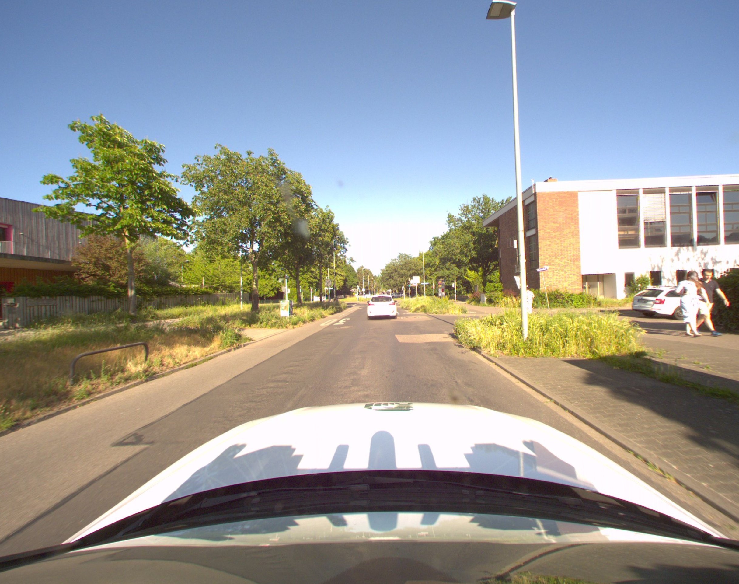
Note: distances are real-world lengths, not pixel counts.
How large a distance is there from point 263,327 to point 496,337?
11.5 m

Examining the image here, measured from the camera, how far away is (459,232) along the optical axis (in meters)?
43.1

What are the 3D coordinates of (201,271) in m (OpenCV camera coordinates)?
(-17.30, -2.09, 31.54)

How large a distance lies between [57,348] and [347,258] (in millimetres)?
31247

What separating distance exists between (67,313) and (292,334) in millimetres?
12018

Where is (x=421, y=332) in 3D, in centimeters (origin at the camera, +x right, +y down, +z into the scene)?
(198, 149, 1096)

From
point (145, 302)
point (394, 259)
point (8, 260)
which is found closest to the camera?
point (8, 260)

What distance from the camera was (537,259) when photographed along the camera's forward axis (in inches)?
961

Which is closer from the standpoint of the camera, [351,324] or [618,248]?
[351,324]

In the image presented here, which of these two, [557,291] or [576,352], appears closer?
[576,352]

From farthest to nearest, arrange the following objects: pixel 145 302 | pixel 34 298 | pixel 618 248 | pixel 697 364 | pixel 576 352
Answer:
pixel 618 248, pixel 145 302, pixel 34 298, pixel 576 352, pixel 697 364

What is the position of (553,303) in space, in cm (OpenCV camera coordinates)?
(1278, 79, 1978)

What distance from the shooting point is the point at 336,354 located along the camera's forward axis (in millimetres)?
7398

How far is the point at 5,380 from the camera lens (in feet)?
16.5

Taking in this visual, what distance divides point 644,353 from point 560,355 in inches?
52.8

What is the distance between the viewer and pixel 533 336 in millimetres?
6540

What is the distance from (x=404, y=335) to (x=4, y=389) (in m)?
8.66

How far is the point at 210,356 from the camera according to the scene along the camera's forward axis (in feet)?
26.8

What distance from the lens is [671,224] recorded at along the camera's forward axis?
2348 centimetres

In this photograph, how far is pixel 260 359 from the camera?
746cm

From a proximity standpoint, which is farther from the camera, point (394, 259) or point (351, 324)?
point (394, 259)

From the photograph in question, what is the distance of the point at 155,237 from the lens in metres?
10.1

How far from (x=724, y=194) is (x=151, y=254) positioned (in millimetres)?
47576
